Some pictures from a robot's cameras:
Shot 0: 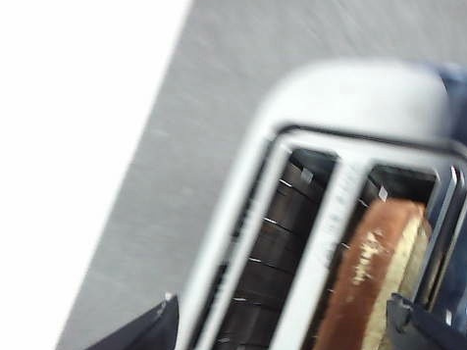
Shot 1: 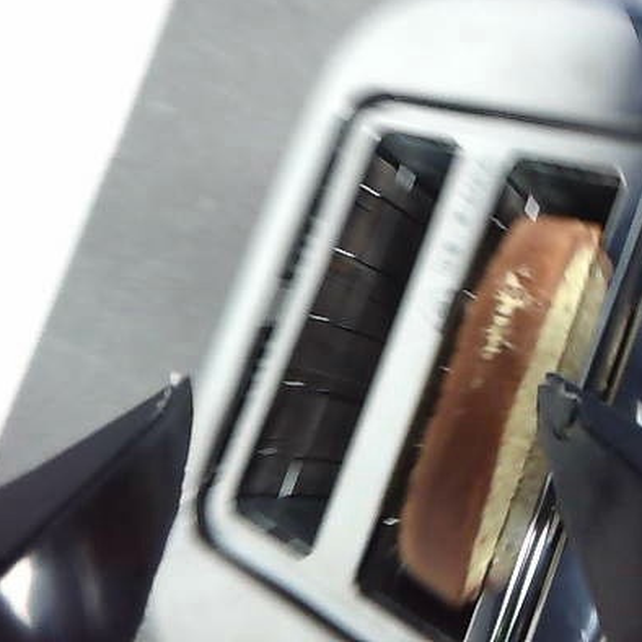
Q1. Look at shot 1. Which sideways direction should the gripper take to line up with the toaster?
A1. Right

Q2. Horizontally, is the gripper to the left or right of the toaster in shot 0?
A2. Left

